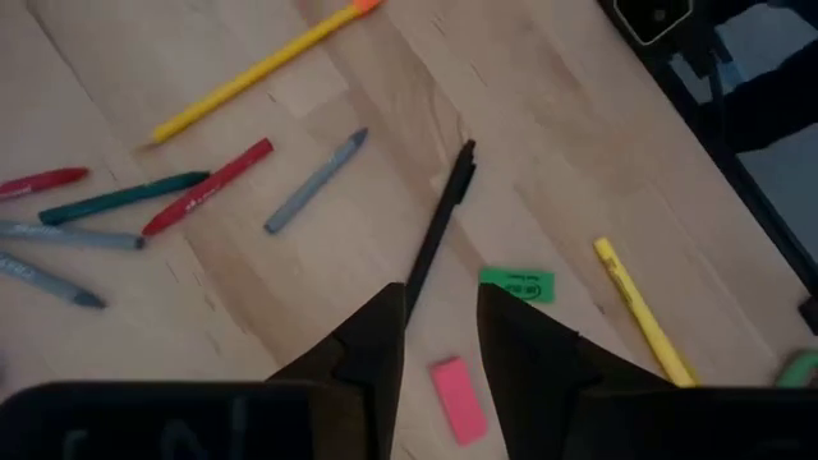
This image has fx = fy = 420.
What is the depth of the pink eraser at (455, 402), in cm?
24.5
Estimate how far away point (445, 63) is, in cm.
28.5
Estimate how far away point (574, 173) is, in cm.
29.0
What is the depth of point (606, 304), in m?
0.278
